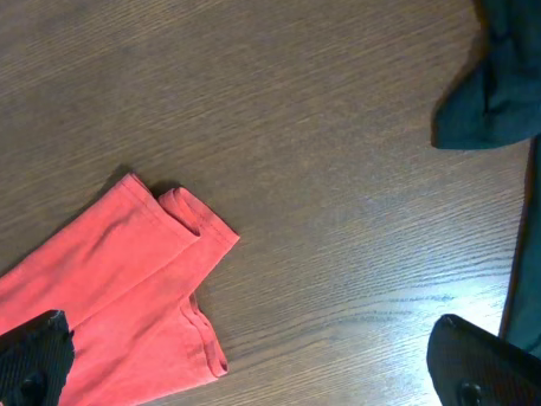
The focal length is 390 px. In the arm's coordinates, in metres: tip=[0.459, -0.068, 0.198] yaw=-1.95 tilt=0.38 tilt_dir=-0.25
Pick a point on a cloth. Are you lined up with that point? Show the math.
Cloth: pixel (117, 271)
Spot straight below the gripper: (265, 223)
Error right in the picture ≈ -0.120 m
Error up in the picture ≈ -0.040 m
Picture right, in the arm's axes = (cos(yaw), sin(yaw)) = (cos(-1.95), sin(-1.95)) = (-0.370, -0.929)
Picture up, in the arm's axes = (-sin(yaw), cos(yaw)) = (0.929, -0.370)
Move = error right · picture right + error up · picture up = -0.120 · (-0.370, -0.929) + (-0.040) · (0.929, -0.370) = (0.007, 0.126) m
Target = tip + move = (0.459, -0.068) + (0.007, 0.126) = (0.466, 0.058) m
Distance to move = √(0.007² + 0.126²) = 0.126 m
Lined up (within 0.02 m)? 0.126 ≥ 0.02, so no
